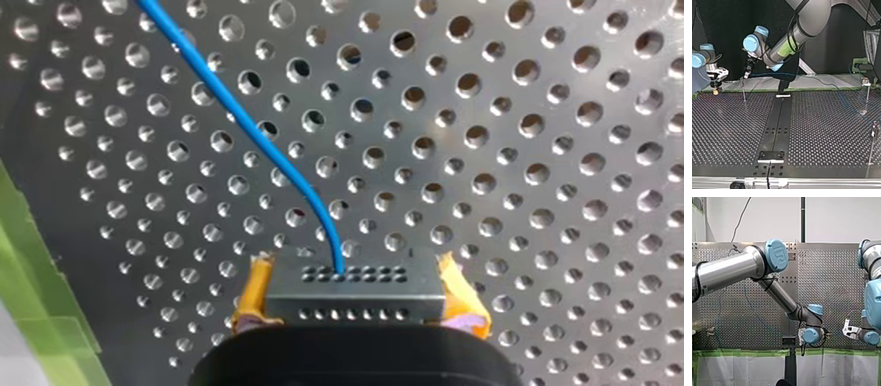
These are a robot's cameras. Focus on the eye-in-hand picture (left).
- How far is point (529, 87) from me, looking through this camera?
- 17.7 cm
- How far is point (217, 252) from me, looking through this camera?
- 22.6 cm
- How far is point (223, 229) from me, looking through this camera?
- 22.0 cm
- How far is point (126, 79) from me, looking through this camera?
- 19.5 cm
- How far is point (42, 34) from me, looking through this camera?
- 19.0 cm
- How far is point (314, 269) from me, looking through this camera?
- 12.0 cm
